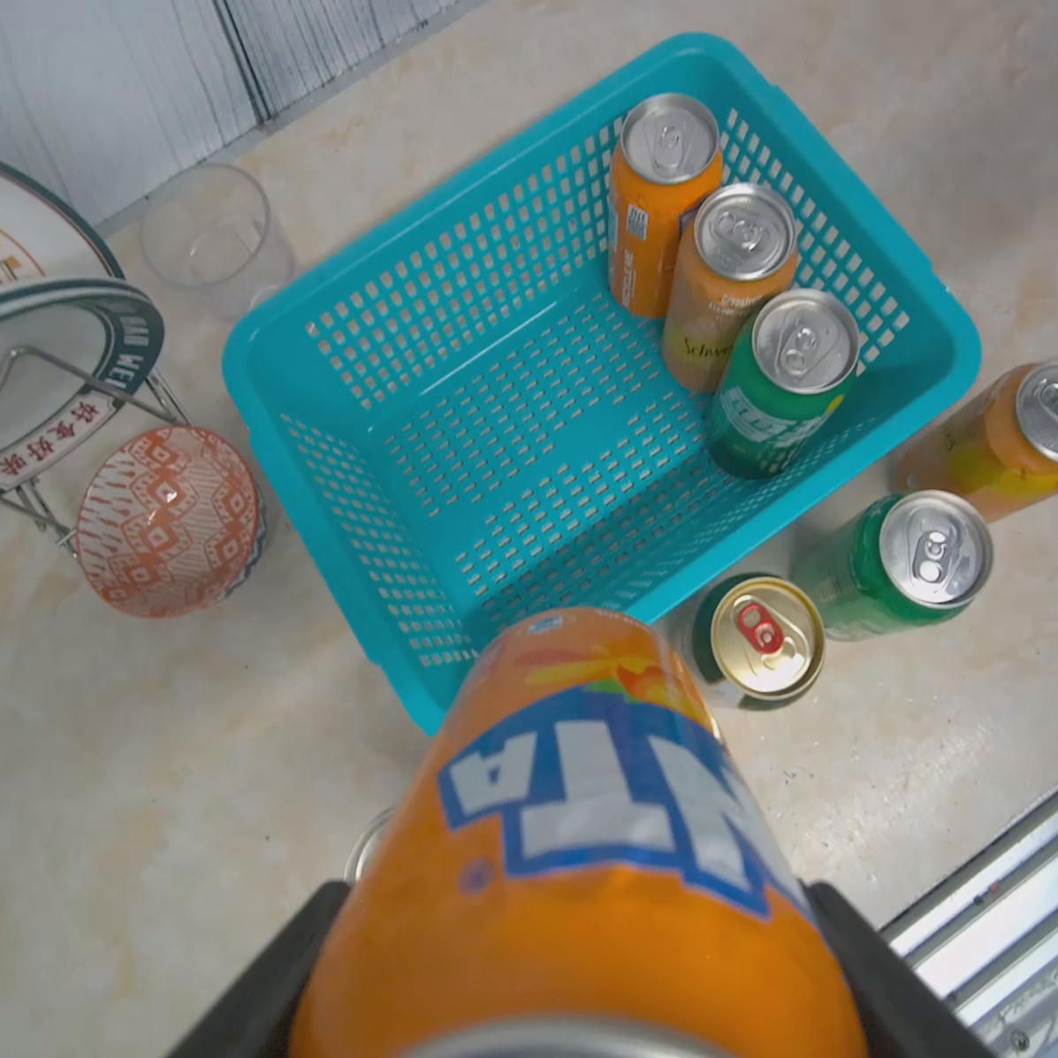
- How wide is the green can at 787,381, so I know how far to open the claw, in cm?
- Close to 6.0 cm.
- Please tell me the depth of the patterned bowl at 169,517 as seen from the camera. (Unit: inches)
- Roughly 16.2 in.
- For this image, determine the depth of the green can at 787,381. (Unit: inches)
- Estimated at 11.9 in.
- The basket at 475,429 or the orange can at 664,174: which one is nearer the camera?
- The orange can is the nearer one.
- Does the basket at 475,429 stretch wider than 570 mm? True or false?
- false
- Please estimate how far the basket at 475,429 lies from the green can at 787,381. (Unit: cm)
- ~21.4 cm
